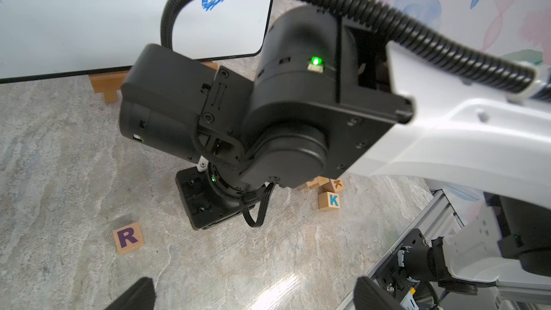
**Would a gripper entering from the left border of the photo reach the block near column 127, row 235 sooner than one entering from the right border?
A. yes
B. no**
A. yes

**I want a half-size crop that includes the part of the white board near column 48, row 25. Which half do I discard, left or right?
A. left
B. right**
B. right

